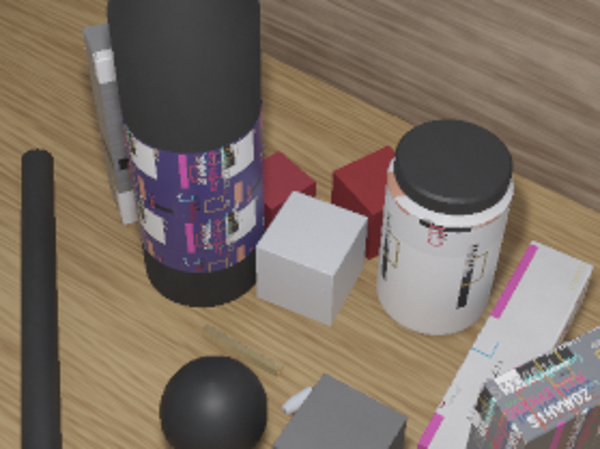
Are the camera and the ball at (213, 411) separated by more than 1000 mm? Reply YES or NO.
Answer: NO
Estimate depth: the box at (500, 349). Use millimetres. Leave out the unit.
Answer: 673
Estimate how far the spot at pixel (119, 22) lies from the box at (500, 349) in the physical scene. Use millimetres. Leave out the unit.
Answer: 315
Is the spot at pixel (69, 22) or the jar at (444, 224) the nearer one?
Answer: jar at (444, 224)
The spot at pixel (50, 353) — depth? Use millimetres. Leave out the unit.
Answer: 690
